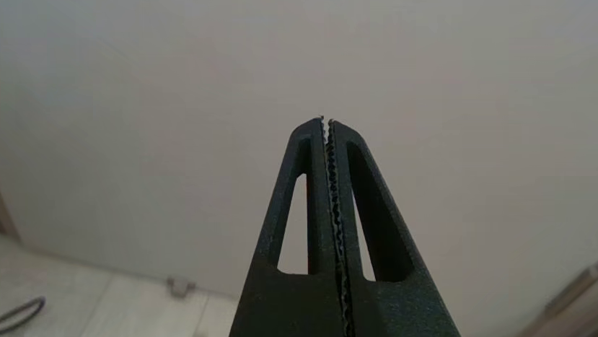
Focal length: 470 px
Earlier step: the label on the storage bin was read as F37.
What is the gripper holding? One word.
Nothing
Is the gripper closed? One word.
Yes
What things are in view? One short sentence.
A black gripper, a plain pale upright surface, a light floor, a dark curved cable, a small grey object and a brown strip at the right.
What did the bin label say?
The bin label said F37.
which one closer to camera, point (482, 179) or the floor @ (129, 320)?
The nearer one is point (482, 179).
